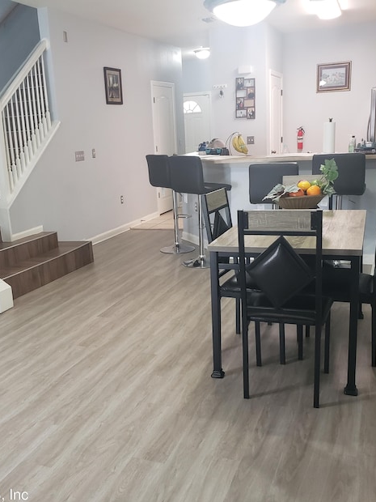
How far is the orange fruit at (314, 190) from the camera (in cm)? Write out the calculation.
Edge pixels: (306, 191), (321, 191)
Physical span ≈ 9.4 cm
Span in the image = 321 - 306 = 15 px
Focal length ≈ 510 px
Depth = focal length × physical span / span in the image = 510 × 9.4 / 15 = 319.6 cm
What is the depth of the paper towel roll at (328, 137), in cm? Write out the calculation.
Edge pixels: (329, 118), (328, 153)
Physical span ≈ 34.6 cm
Span in the image = √((329 - 328)² + (153 - 118)²) = 35 px
Depth = focal length × physical span / span in the image = 510 × 34.6 / 35 = 504.2 cm
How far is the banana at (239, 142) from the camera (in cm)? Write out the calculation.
Edge pixels: (235, 134), (245, 155)
Physical span ≈ 26.2 cm
Span in the image = √((245 - 235)² + (155 - 134)²) = 23 px
Depth = focal length × physical span / span in the image = 510 × 26.2 / 23 = 581.0 cm
